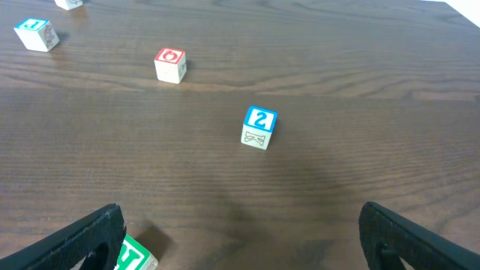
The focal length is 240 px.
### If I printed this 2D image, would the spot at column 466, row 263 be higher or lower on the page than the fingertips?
lower

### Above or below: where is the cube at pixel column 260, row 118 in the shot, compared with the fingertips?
above

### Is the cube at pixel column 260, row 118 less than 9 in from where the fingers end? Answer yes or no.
yes

